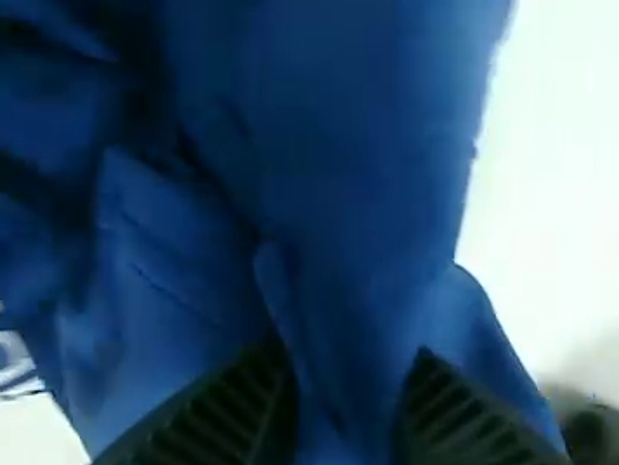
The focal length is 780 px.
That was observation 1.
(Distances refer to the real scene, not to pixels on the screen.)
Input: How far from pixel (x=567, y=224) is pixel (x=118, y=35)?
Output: 14.4 centimeters
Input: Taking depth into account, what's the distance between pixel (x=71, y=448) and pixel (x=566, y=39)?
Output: 19.3 centimeters
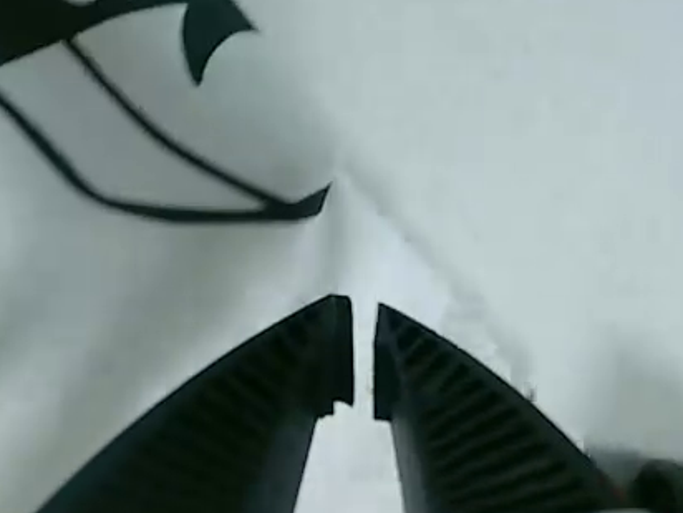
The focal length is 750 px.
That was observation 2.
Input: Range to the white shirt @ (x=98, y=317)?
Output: 17.8 centimeters
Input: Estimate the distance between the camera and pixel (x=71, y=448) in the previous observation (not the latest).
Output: 24.4 centimeters
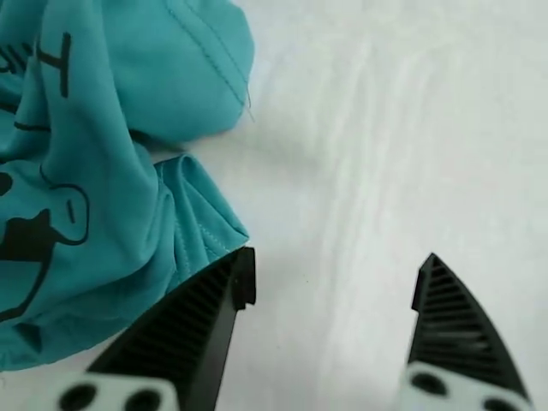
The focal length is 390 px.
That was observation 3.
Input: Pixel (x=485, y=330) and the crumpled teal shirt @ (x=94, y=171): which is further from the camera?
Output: the crumpled teal shirt @ (x=94, y=171)
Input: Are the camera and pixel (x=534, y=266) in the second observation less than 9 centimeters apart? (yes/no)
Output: no
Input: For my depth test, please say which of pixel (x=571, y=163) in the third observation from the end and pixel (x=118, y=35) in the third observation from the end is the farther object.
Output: pixel (x=571, y=163) in the third observation from the end
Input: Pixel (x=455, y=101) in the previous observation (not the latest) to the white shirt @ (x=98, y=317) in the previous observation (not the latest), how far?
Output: 10.4 centimeters
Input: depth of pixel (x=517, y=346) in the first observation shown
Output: 25.1 centimeters
